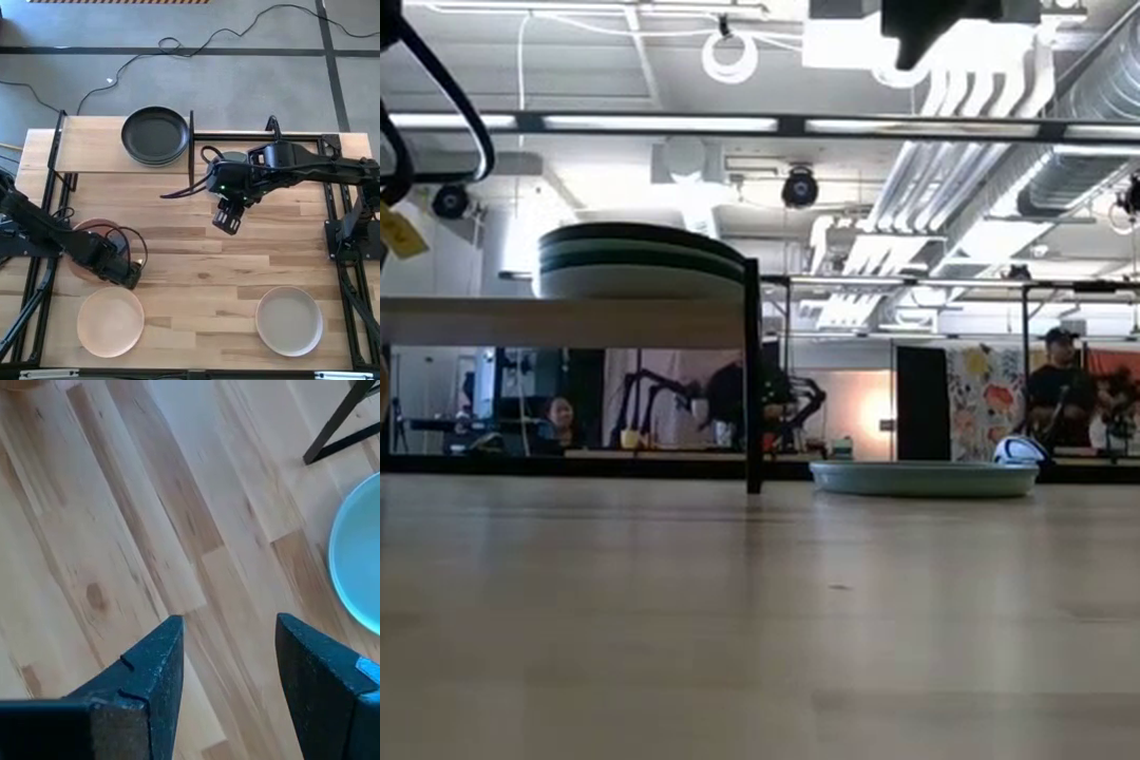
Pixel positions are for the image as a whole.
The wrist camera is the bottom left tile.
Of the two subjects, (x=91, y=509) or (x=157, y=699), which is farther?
(x=91, y=509)

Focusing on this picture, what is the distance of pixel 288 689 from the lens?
93mm

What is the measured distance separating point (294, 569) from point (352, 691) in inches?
12.56

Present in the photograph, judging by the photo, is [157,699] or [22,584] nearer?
[157,699]

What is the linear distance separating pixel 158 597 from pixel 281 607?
133mm

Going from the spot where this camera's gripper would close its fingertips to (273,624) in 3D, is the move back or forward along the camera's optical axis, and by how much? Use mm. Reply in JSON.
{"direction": "forward", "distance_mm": 261}

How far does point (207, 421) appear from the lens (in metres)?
0.374

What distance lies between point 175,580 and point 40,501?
0.568 ft

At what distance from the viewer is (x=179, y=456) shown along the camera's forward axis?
376 mm

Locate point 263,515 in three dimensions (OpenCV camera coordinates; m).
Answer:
(0.080, -0.059, 0.371)

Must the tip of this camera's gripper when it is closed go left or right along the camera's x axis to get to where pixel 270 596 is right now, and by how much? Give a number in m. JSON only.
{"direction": "right", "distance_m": 0.074}

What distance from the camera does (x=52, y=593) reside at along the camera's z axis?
38.3 cm

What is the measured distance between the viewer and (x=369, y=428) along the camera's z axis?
1.190ft

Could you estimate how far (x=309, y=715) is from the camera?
0.080 metres

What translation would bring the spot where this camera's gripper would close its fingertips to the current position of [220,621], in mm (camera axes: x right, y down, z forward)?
(19, 37, 265)

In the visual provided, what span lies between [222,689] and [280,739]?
8.3 centimetres

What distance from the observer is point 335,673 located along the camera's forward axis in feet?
0.224

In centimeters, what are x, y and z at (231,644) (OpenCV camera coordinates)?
(4.5, 8.1, 37.3)

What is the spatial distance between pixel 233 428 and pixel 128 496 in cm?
13.7

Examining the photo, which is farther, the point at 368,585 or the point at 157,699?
the point at 368,585

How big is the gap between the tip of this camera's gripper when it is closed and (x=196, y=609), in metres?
0.267

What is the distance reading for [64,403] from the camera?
0.383 m

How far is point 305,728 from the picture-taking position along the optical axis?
8.3cm

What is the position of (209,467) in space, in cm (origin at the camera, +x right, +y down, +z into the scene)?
(2.1, -11.1, 37.4)

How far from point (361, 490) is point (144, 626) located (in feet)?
0.895
